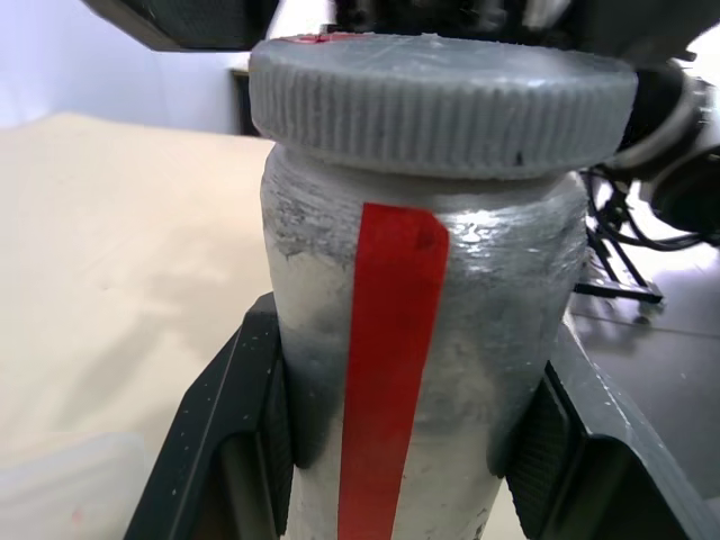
Between the red strip located at (388, 372) and the point at (137, 372), what's the distance? Roughly is fine. Tell me briefly.
Roughly 29 centimeters.

Between the point at (460, 42) and the jar located at (417, 372), what's the distance? Roughly is fine. Tell me briefly.
Roughly 5 centimeters.

Between the point at (711, 25) and the point at (288, 479), what's the distance? Roughly is fine. Tell me briefly.
Roughly 10 centimeters.

Between the point at (96, 377) and the point at (84, 284), what's the distance? Roughly is fine. Tell me briefly.
Roughly 13 centimeters.

In terms of distance from the camera, by what margin does the point at (96, 377) exceed the point at (711, 25)? Roughly is fine. Tell me briefly.
About 23 centimeters.

Of the point at (38, 406) and the red strip located at (388, 372), which sits deeper in the scene? Tell me briefly.
the point at (38, 406)

What's the depth to the point at (288, 479)? Roughly is fine. Answer in a sentence.
It's about 8 centimeters away.

